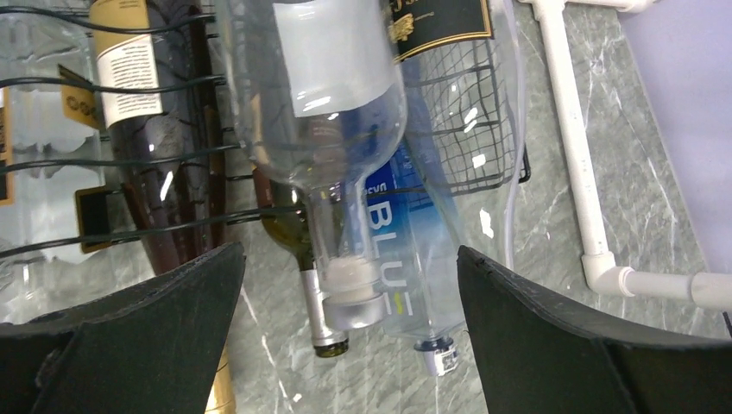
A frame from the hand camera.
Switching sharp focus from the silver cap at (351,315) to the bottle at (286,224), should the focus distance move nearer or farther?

Farther

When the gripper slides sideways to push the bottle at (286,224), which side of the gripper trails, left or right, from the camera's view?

Right

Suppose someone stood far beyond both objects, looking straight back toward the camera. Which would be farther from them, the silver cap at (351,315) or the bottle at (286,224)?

The silver cap

